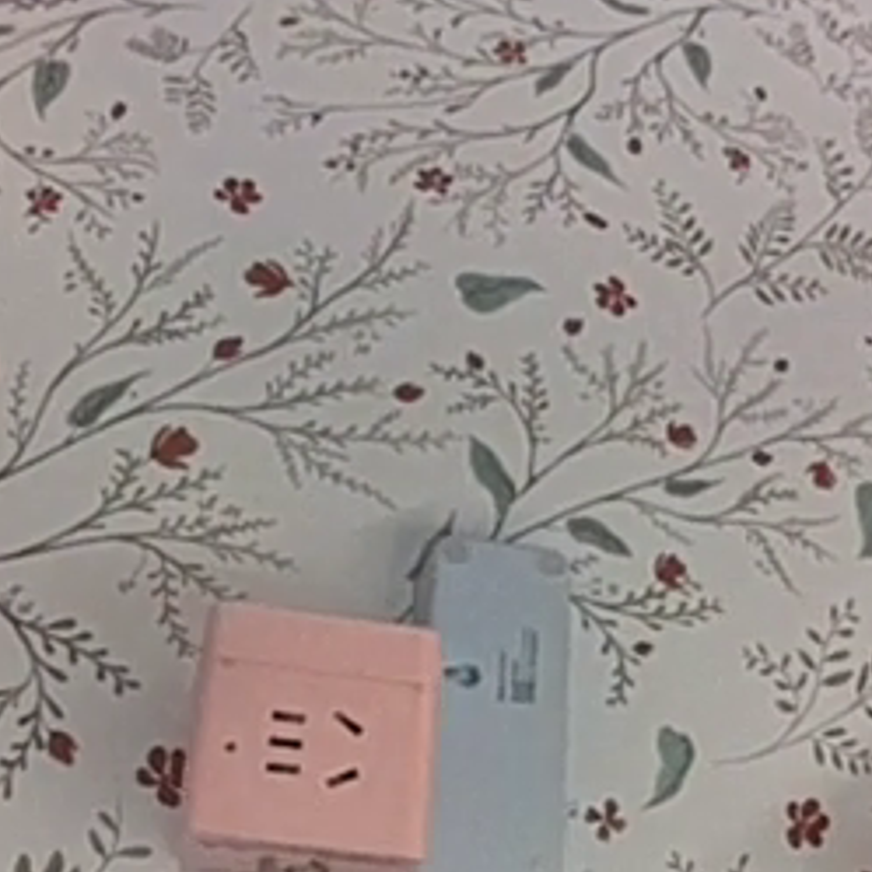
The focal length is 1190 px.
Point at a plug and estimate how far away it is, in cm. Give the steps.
Position in the image: (313, 733)
Edge pixels: (186, 768), (427, 785)
Span in the image = sqrt((427 - 186)**2 + (785 - 768)**2) = 242 px
True span ~ 5.7 cm
Depth = focal length * true span / span in the image = 1190 * 5.7 / 242 = 28.0 cm
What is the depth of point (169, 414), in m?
0.373
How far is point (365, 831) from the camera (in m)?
0.276
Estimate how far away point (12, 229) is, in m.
0.389
